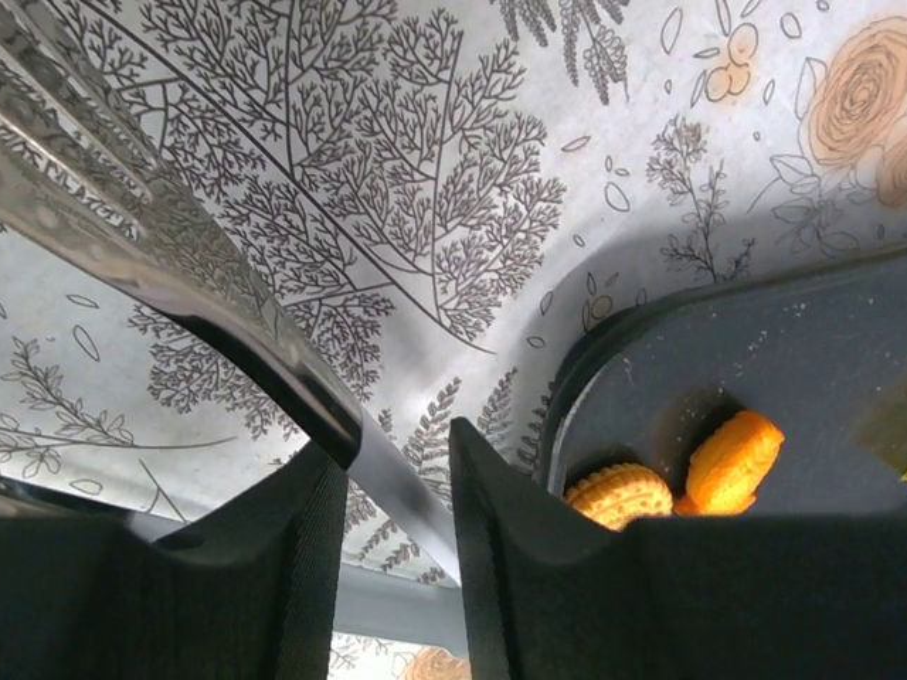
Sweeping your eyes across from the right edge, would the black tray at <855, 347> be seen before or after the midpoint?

before

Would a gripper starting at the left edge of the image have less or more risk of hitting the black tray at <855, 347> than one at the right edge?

less

